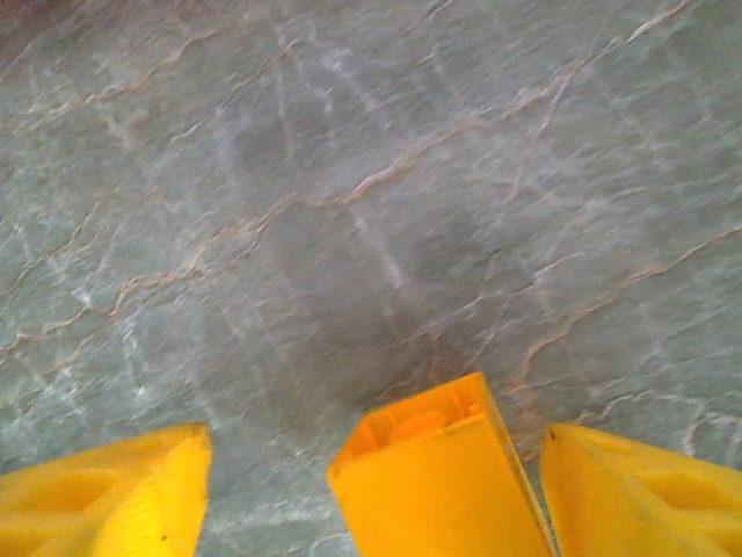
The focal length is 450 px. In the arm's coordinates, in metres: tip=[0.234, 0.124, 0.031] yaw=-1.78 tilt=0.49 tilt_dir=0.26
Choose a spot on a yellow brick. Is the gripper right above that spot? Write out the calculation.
Yellow brick: pixel (435, 482)
Going straight down, the gripper lands at: (377, 445)
Gap right in the picture ≈ 0.014 m
Gap up in the picture ≈ -0.001 m
Picture right, in the arm's axes = (cos(yaw), sin(yaw)) = (cos(-1.78), sin(-1.78)) = (-0.208, -0.978)
Picture up, in the arm's axes = (-sin(yaw), cos(yaw)) = (0.978, -0.208)
Move = gap right × picture right + gap up × picture up = 0.014 × (-0.208, -0.978) + (-0.001) × (0.978, -0.208) = (-0.004, -0.013) m
New position = tip + move = (0.234, 0.124) + (-0.004, -0.013) = (0.230, 0.111) m
Distance to move = √((-0.004)² + (-0.013)²) = 0.014 m
Lined up (within 0.02 m)? 0.014 < 0.02, so yes
